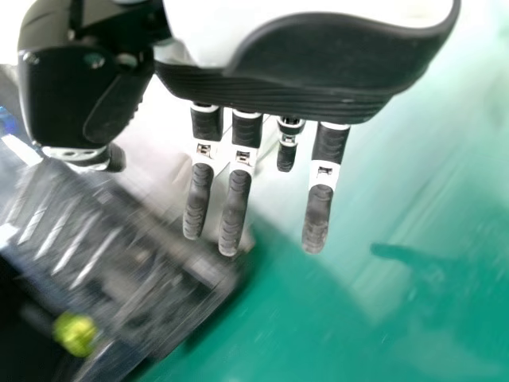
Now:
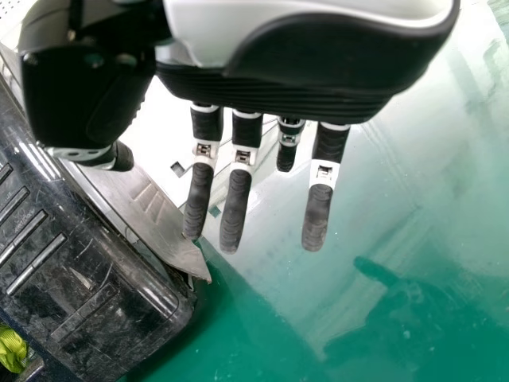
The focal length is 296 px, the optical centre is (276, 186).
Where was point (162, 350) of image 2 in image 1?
[215, 313]
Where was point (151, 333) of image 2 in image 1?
[202, 302]
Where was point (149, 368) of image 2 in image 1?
[205, 331]
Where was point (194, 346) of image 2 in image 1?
[241, 308]
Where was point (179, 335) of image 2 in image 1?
[228, 299]
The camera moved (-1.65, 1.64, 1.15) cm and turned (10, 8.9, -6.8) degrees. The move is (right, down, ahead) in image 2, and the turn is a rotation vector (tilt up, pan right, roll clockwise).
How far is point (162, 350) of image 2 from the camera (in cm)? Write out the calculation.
Match in image 1: (215, 313)
Lens distortion: too large to triangulate
Depth ~ 19.4 cm
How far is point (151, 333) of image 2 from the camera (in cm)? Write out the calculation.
Match in image 1: (202, 302)
Lens distortion: too large to triangulate
Depth ~ 17.2 cm
